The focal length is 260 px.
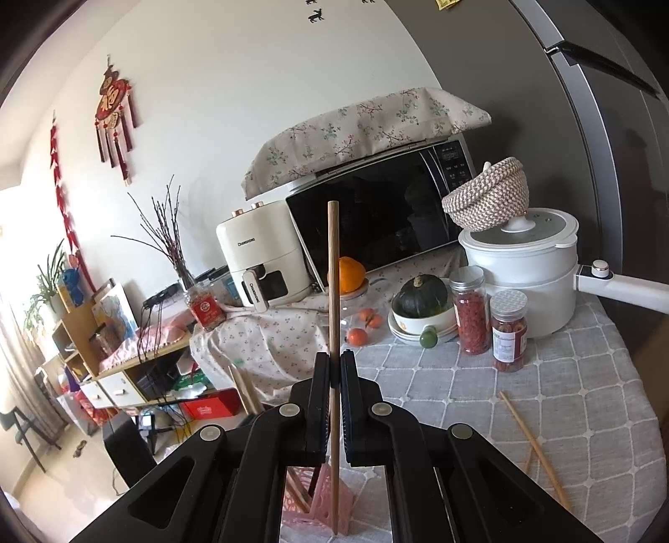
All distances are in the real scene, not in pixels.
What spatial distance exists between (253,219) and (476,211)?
0.529 metres

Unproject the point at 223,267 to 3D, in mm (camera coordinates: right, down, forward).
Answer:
(-376, -88, 798)

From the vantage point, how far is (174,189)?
0.844 meters

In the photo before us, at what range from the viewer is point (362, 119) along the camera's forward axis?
460mm

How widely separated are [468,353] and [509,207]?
0.258m

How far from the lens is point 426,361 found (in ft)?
1.433

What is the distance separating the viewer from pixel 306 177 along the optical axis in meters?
0.525

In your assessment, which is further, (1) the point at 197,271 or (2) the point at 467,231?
(1) the point at 197,271

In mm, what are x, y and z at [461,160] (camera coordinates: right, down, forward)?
(295, -314, 496)

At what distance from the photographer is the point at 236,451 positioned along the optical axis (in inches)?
2.38

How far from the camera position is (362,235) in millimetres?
590

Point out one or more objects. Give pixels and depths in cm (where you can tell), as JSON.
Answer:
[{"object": "microwave", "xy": [376, 226], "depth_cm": 58.2}, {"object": "green squash", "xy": [422, 301], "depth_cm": 46.1}, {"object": "upright wooden chopstick", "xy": [333, 272]}, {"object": "table", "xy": [586, 397]}, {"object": "white pot", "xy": [527, 259], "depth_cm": 28.7}, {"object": "air fryer", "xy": [259, 255], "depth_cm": 66.3}]

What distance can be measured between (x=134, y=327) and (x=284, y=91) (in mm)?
1280

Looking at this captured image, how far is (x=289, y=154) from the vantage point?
491mm

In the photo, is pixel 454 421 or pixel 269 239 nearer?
pixel 454 421

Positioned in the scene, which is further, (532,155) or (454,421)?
(532,155)

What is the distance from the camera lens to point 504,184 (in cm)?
30.5

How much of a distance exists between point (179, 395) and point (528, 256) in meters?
1.144
